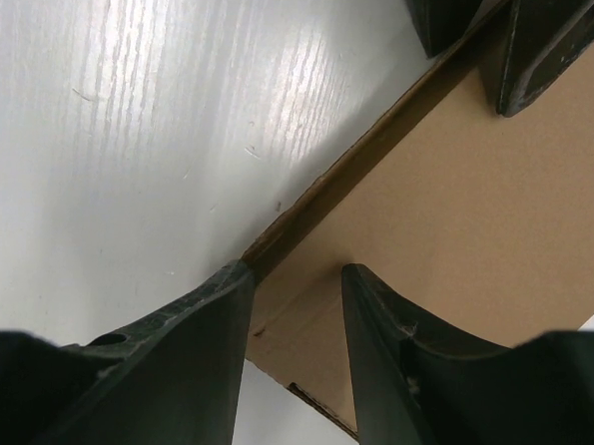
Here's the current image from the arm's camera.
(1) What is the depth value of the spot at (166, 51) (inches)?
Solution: About 6.0 in.
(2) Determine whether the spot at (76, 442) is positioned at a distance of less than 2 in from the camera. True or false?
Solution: True.
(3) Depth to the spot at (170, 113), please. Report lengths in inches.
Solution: About 6.2 in.
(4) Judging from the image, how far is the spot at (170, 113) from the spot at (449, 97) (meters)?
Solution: About 0.109 m.
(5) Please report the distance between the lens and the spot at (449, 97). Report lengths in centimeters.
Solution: About 14.5 cm.
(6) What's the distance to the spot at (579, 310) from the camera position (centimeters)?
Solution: About 17.6 cm.
